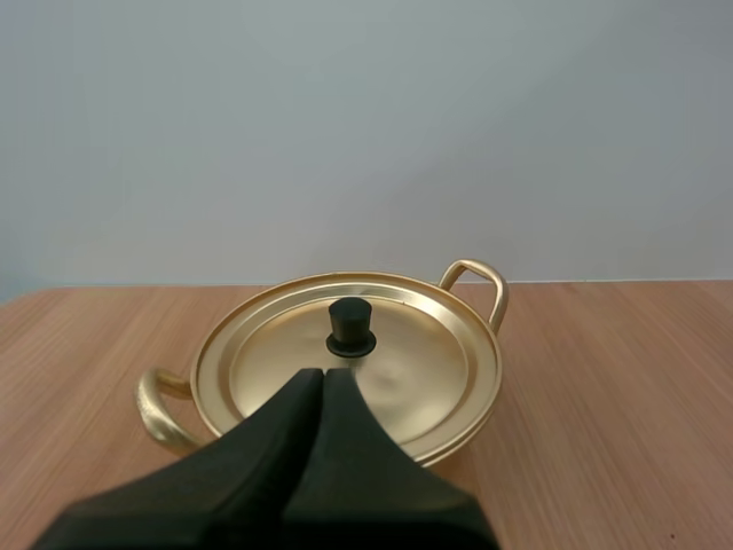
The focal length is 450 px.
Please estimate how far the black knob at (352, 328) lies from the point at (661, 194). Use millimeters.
339 mm

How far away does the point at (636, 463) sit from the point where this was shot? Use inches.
10.3 in

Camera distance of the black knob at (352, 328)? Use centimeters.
23.2 cm

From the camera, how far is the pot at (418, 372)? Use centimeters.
23.1 cm

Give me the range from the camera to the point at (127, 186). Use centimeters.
39.5 cm

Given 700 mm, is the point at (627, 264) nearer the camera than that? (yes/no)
yes

